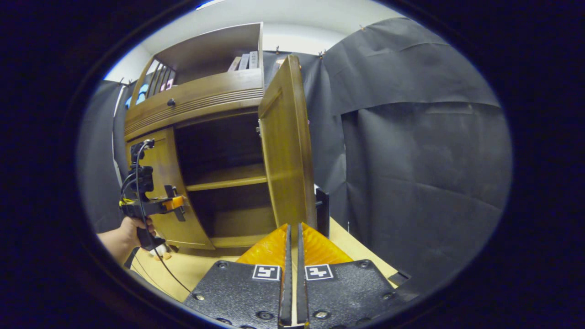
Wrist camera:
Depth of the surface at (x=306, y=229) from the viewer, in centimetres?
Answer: 12
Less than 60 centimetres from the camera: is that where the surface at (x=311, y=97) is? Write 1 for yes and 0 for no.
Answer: 0
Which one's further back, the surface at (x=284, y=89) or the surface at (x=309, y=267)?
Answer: surface at (x=284, y=89)
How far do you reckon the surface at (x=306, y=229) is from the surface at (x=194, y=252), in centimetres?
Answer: 66
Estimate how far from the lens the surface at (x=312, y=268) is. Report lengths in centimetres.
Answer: 6
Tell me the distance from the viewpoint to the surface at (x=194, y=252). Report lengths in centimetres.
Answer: 43
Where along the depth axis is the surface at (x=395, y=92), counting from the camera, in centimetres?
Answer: 48
